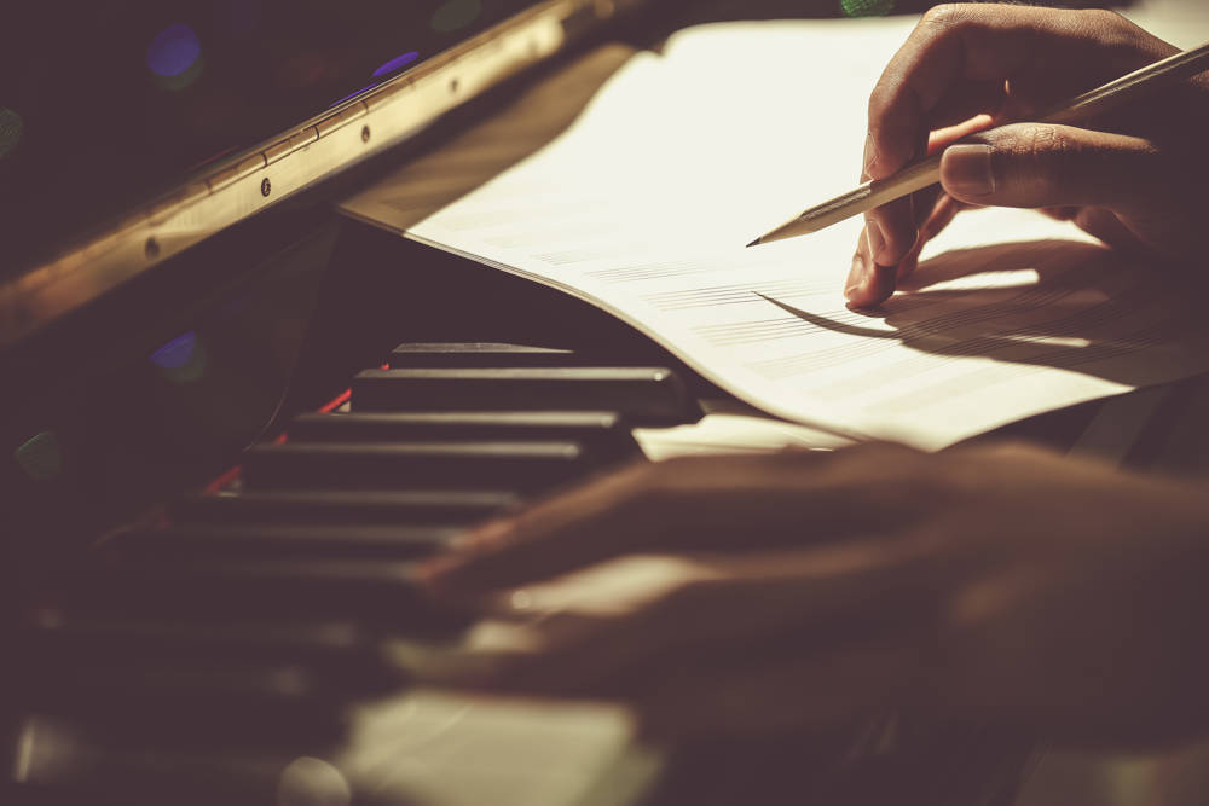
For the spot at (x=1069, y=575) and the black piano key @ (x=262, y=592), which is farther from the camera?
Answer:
the black piano key @ (x=262, y=592)
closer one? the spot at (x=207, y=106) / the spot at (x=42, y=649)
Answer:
the spot at (x=42, y=649)
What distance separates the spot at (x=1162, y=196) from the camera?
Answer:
about 395 millimeters
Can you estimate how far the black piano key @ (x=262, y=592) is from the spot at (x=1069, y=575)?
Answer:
about 163 millimeters
